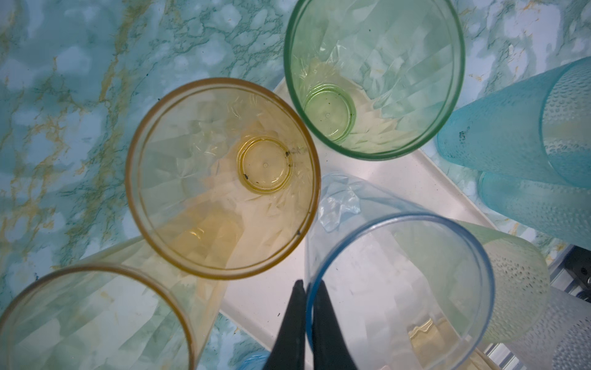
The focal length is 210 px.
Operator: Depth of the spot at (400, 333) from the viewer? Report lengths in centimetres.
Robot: Somewhere near 11.4cm.
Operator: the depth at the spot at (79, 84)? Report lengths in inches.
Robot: It's roughly 8.3in from the lens.
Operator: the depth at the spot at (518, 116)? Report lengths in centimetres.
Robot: About 14.8cm from the camera.
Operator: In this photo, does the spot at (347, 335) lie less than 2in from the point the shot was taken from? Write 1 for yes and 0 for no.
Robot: 0
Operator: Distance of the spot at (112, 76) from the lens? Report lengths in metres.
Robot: It's about 0.212m away.
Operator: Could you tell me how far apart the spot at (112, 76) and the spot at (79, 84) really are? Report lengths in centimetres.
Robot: They're about 3.3cm apart.
